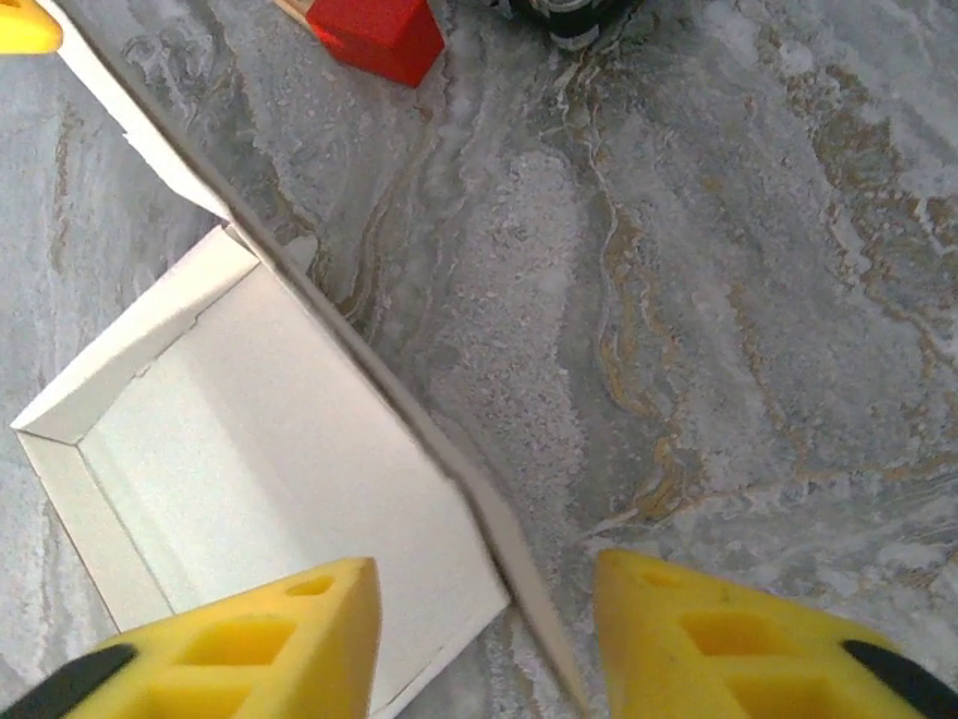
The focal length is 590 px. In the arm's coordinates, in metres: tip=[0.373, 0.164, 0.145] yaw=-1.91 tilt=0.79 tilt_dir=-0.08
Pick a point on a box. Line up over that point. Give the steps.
Box: at (300, 448)
Going straight down, the gripper lands at: (577, 564)
Gap right in the picture ≈ -0.113 m
Gap up in the picture ≈ 0.048 m
Picture right, in the arm's axes = (cos(yaw), sin(yaw)) = (cos(-1.91), sin(-1.91)) = (-0.333, -0.943)
Picture up, in the arm's axes = (-sin(yaw), cos(yaw)) = (0.943, -0.333)
Move = gap right × picture right + gap up × picture up = -0.113 × (-0.333, -0.943) + 0.048 × (0.943, -0.333) = (0.083, 0.091) m
Goal = tip + move = (0.373, 0.164) + (0.083, 0.091) = (0.456, 0.255) m
Length of the move = √(0.083² + 0.091²) = 0.123 m
Lined up already (within 0.02 m)? 0.123 ≥ 0.02, so no
